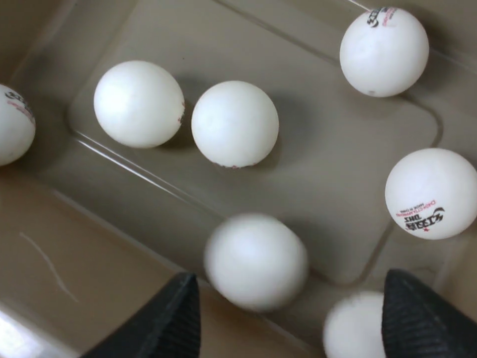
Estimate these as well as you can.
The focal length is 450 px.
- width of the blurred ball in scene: 0.044 m
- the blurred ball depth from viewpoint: 0.184 m
